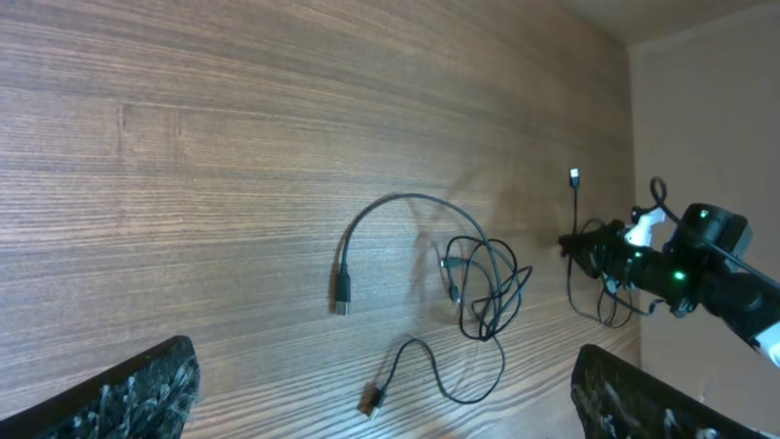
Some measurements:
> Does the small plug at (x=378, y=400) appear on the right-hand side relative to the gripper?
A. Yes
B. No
B
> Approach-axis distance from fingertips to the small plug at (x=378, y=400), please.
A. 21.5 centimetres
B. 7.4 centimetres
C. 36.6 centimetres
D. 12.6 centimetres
A
